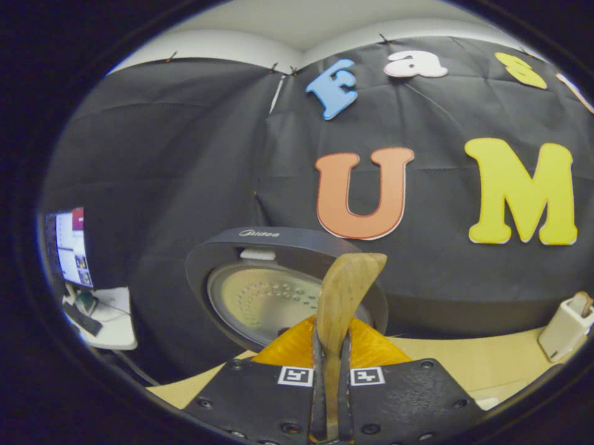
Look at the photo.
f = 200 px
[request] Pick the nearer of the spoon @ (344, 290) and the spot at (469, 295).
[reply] the spoon @ (344, 290)
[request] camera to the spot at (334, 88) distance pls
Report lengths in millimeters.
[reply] ~709 mm
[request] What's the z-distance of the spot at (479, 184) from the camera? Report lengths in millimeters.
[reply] ~356 mm
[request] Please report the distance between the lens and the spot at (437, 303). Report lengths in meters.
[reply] ~0.412 m
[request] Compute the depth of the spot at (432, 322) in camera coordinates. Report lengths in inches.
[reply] ~16.5 in
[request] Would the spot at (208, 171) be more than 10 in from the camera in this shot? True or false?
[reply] true
